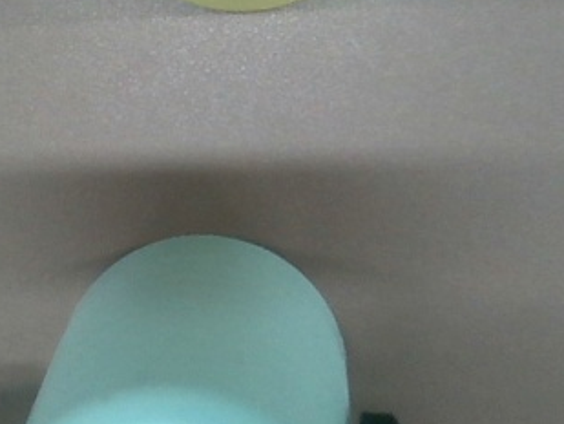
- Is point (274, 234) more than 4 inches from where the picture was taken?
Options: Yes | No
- Yes
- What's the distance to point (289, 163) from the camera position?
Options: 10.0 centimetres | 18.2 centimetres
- 18.2 centimetres
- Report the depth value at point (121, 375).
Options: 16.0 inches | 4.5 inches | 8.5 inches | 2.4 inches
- 4.5 inches
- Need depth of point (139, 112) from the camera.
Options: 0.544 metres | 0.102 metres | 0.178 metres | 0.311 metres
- 0.178 metres
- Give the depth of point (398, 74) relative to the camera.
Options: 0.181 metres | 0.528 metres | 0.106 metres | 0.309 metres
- 0.181 metres
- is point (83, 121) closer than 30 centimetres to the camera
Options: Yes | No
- Yes
